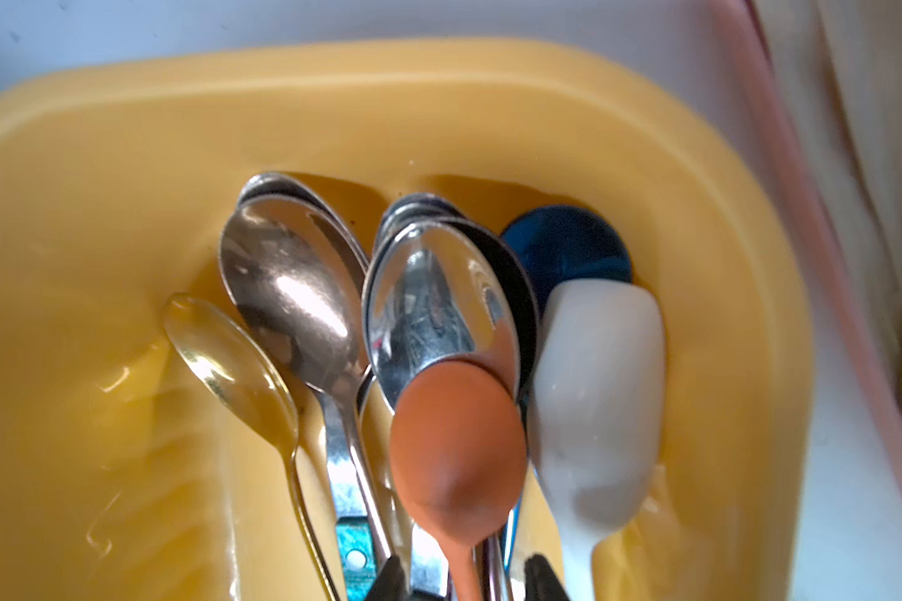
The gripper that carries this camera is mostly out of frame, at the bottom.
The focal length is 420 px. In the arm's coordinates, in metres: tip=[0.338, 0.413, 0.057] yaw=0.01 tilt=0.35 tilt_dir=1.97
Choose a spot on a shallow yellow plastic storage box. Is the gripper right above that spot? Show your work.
Shallow yellow plastic storage box: pixel (57, 229)
Going straight down, the gripper lands at: (458, 577)
Gap right in the picture: about -0.084 m
Gap up in the picture: about 0.072 m
Picture right, in the arm's axes = (cos(yaw), sin(yaw)) = (cos(0.01), sin(0.01)) = (1.000, 0.010)
Picture up, in the arm's axes = (-sin(yaw), cos(yaw)) = (-0.010, 1.000)
Move = gap right * picture right + gap up * picture up = -0.084 * (1.000, 0.010) + 0.072 * (-0.010, 1.000) = (-0.085, 0.071) m
New position = tip + move = (0.338, 0.413) + (-0.085, 0.071) = (0.253, 0.484) m
Distance to move = sqrt((-0.085)^2 + 0.071^2) = 0.111 m
Lined up (within 0.02 m)? 0.111 >= 0.02, so no
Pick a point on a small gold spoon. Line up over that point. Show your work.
Small gold spoon: pixel (232, 357)
Going straight down, the gripper lands at: (458, 577)
Gap right in the picture: about -0.065 m
Gap up in the picture: about 0.043 m
Picture right, in the arm's axes = (cos(yaw), sin(yaw)) = (cos(0.01), sin(0.01)) = (1.000, 0.010)
Picture up, in the arm's axes = (-sin(yaw), cos(yaw)) = (-0.010, 1.000)
Move = gap right * picture right + gap up * picture up = -0.065 * (1.000, 0.010) + 0.043 * (-0.010, 1.000) = (-0.065, 0.042) m
New position = tip + move = (0.338, 0.413) + (-0.065, 0.042) = (0.273, 0.455) m
Distance to move = sqrt((-0.065)^2 + 0.042^2) = 0.077 m
Lined up before moving (within 0.02 m)? 0.077 >= 0.02, so no
